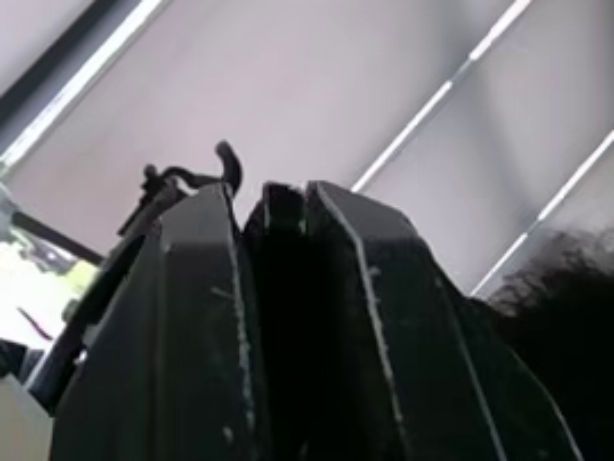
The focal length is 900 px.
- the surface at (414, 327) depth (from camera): 70 mm
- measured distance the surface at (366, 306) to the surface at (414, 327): 4 mm
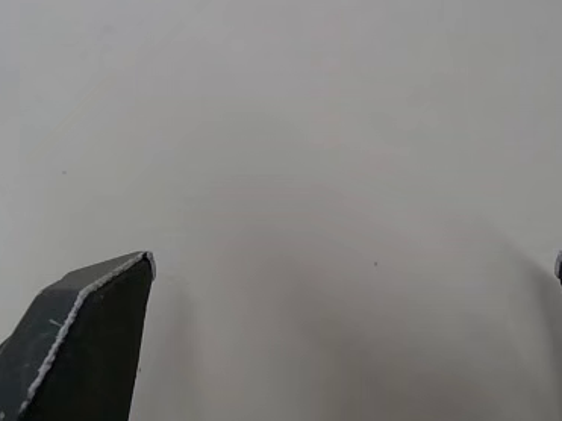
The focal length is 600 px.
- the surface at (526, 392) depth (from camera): 97 mm
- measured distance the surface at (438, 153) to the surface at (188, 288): 61 mm
